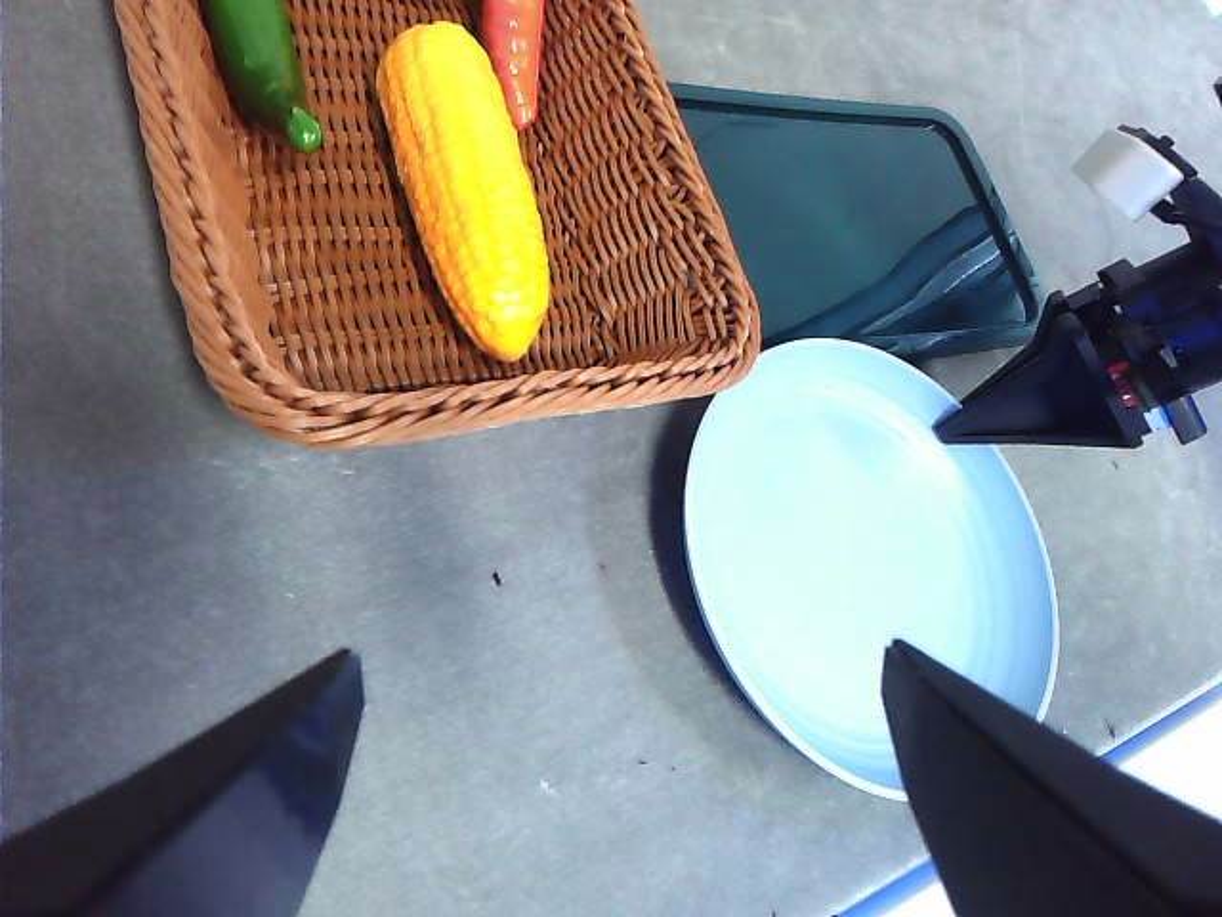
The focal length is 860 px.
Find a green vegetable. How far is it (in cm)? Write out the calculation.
Pixel: (260, 65)
Opposite edges: (228, 84), (301, 63)
Apparent size = √((301 - 228)² + (84 - 63)²) = 76 px
Real size ≈ 2.7 cm
Distance from the camera = focal length × real size / apparent size = 860 × 2.7 / 76 = 30.6 cm
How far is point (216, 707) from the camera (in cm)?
26.4
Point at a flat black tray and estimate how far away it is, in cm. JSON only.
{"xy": [841, 213], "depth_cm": 48.7}
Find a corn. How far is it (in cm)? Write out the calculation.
Pixel: (463, 182)
Opposite edges: (411, 211), (529, 172)
Apparent size = √((529 - 411)² + (211 - 172)²) = 124 px
Real size ≈ 4.5 cm
Distance from the camera = focal length × real size / apparent size = 860 × 4.5 / 124 = 31.2 cm
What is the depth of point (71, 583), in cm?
26.0
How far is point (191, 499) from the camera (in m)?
0.28
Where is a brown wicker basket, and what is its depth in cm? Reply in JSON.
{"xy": [650, 230], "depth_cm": 35.4}
